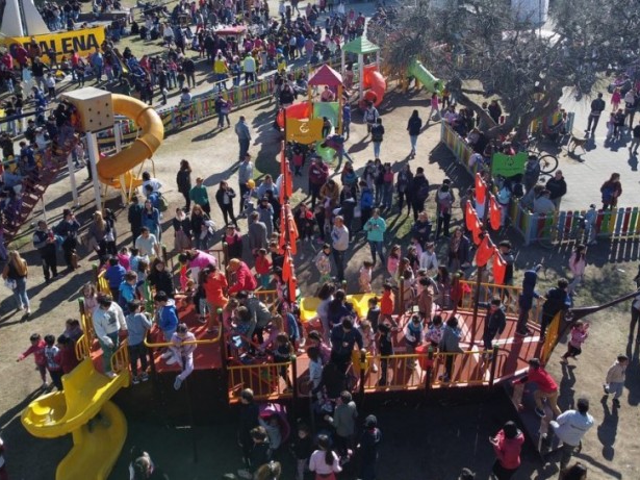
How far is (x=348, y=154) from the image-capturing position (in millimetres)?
24691

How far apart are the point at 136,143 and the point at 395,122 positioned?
11.8 m

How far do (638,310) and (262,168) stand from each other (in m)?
12.8

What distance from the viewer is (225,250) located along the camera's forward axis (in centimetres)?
1525

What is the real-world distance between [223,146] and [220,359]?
14.6 m

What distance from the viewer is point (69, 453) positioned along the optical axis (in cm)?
1136

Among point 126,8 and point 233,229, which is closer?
point 233,229

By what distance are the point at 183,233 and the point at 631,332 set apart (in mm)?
9854

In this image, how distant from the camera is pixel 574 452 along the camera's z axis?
11.6m

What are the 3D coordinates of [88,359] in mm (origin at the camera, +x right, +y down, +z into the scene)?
(-3728, 1932, 11891)

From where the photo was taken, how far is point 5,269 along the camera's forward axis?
14.8 metres

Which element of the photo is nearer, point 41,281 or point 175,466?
point 175,466

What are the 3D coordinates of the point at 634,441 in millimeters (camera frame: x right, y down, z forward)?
(5142, 3302, 11902)

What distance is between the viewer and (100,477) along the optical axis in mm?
11087

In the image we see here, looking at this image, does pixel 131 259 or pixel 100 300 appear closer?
pixel 100 300

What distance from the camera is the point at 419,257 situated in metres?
15.3

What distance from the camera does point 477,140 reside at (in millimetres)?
22704

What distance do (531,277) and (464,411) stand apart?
8.79 ft

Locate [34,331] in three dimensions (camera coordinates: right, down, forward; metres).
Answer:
(-5.70, 1.83, 14.74)

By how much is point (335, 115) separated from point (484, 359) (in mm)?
14764

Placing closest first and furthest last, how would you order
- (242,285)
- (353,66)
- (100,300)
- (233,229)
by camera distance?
1. (100,300)
2. (242,285)
3. (233,229)
4. (353,66)

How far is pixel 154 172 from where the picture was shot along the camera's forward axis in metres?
22.6

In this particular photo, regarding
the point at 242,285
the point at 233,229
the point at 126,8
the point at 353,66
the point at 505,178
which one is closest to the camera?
the point at 242,285
